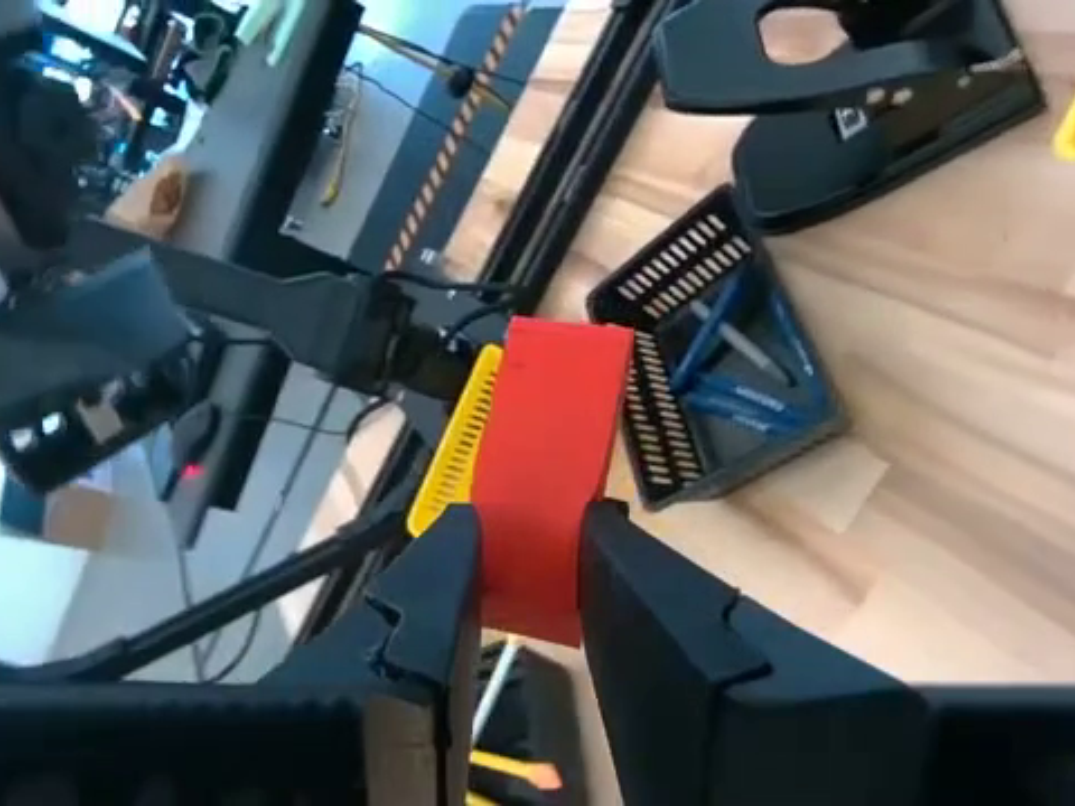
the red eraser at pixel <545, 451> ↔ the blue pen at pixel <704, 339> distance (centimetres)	35.3
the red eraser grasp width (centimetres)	1.9
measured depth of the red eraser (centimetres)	10.9
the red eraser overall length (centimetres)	4.9
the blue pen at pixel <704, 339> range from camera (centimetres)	43.3
